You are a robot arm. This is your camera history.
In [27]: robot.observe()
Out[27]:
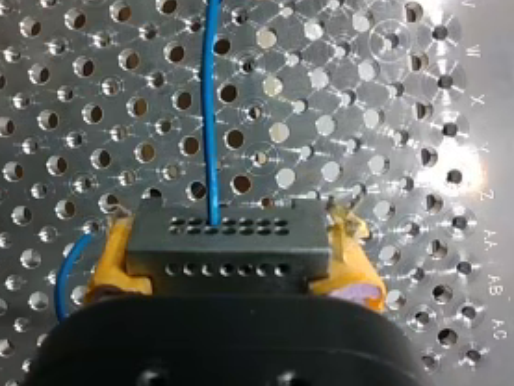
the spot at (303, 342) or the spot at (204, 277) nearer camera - The spot at (303, 342).
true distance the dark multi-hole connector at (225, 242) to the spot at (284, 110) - 135 millimeters.
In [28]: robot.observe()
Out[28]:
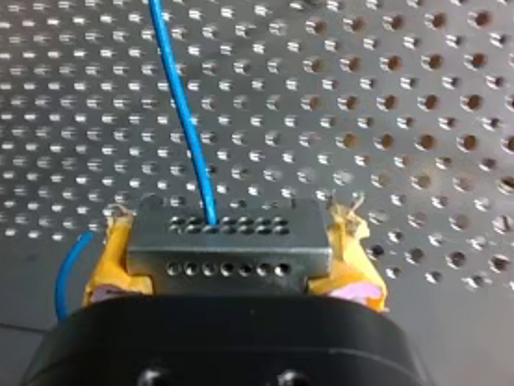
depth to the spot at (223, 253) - 116 millimeters.
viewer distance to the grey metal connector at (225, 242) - 118 millimeters.
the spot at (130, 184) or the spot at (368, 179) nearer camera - The spot at (368, 179).
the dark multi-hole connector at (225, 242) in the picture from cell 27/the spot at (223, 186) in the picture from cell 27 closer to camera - The dark multi-hole connector at (225, 242) in the picture from cell 27.
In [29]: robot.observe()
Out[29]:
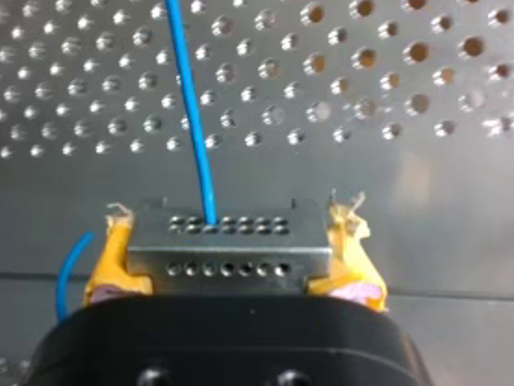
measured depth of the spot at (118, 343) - 77 millimeters.
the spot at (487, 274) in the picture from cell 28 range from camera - 289 millimeters.
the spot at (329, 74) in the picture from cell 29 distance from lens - 237 millimeters.
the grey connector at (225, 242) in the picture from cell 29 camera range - 118 millimeters.
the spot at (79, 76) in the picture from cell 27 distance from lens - 242 millimeters.
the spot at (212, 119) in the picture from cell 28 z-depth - 326 millimeters.
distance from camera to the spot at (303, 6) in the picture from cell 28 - 304 millimeters.
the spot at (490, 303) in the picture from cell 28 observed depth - 290 millimeters.
